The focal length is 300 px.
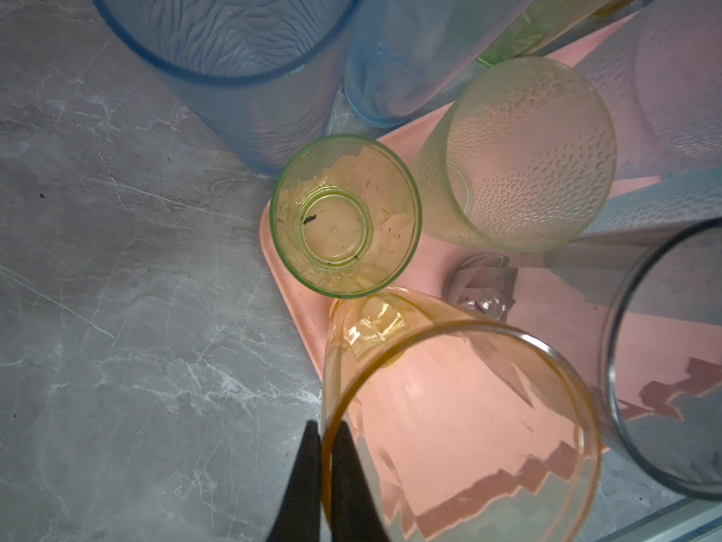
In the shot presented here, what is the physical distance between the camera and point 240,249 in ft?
0.702

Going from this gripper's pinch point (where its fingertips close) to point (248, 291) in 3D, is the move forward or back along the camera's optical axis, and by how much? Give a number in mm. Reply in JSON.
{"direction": "forward", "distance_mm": 121}

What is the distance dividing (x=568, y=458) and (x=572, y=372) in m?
0.027

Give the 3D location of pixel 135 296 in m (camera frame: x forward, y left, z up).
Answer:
(0.203, 0.163, -0.018)

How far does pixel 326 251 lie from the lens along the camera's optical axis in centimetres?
21.6

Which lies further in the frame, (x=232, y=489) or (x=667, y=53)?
(x=232, y=489)

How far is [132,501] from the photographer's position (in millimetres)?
210

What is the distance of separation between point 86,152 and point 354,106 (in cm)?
19.1

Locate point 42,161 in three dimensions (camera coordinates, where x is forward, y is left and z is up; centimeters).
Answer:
(18.8, 22.3, 7.2)

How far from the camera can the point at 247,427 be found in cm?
22.2

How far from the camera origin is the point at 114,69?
0.193 metres

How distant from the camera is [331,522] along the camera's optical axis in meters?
0.071

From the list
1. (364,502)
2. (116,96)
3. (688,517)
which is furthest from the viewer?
(688,517)

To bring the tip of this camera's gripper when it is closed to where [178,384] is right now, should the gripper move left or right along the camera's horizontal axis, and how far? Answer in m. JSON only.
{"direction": "left", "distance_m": 0.124}

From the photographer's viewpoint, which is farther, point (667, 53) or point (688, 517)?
point (688, 517)

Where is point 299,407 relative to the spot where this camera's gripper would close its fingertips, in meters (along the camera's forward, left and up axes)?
(0.132, 0.037, -0.047)

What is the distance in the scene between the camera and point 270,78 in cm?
8.1

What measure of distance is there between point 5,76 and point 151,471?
28.2cm

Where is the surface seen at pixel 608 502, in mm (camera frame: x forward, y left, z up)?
(276, -201, -178)

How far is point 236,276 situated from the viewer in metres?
0.214

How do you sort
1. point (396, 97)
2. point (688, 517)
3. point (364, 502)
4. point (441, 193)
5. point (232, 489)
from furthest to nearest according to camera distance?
1. point (688, 517)
2. point (232, 489)
3. point (396, 97)
4. point (441, 193)
5. point (364, 502)

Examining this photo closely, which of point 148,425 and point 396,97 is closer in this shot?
point 396,97

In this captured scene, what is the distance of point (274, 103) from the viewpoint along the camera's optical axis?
95 millimetres

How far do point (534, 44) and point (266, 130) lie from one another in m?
0.193

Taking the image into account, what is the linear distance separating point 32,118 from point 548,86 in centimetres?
31.1

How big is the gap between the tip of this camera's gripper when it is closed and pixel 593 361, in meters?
0.084

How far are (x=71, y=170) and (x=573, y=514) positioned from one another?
31.3cm
